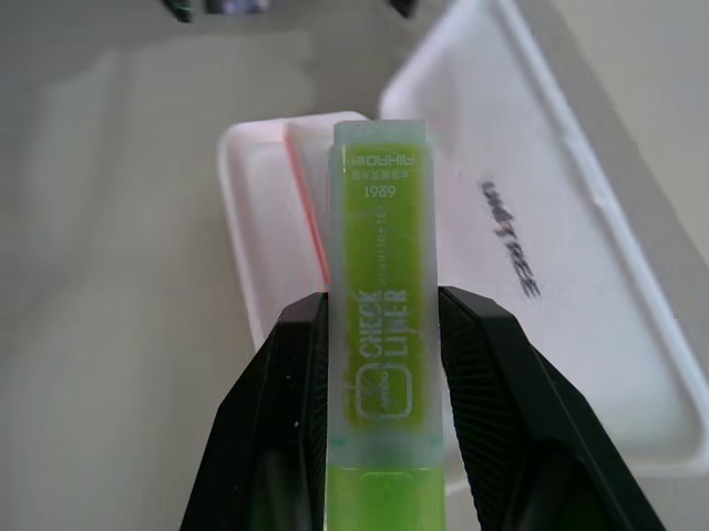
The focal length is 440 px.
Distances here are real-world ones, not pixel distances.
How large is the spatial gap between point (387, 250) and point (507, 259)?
0.119 metres

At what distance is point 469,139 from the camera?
20.6 cm

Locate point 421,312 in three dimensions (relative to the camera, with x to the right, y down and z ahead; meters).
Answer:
(0.015, 0.010, 0.093)

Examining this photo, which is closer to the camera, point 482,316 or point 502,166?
point 482,316

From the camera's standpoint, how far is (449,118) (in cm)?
21.4

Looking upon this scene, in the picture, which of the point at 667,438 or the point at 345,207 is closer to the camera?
the point at 345,207

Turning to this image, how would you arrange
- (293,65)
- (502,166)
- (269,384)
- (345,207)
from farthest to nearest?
(293,65) → (502,166) → (345,207) → (269,384)

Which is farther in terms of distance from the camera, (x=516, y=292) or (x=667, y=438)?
(x=516, y=292)

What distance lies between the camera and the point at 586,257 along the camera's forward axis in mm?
167

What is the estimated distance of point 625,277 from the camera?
0.514 feet

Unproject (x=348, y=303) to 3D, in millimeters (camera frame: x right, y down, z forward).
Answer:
(0, 8, 94)

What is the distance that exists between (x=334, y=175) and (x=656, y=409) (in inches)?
5.65

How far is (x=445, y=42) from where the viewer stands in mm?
210

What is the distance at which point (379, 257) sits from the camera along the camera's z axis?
0.094 metres

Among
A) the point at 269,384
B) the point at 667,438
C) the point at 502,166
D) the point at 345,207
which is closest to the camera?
the point at 269,384

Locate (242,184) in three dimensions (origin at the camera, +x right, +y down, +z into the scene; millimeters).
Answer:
(-57, -42, 231)

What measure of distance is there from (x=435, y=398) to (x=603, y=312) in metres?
0.108

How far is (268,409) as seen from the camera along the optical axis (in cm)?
6.3

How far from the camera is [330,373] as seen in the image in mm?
92

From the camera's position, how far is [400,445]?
3.49 inches

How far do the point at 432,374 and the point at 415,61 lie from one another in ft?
0.622

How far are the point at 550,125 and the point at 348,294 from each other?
12.8 cm
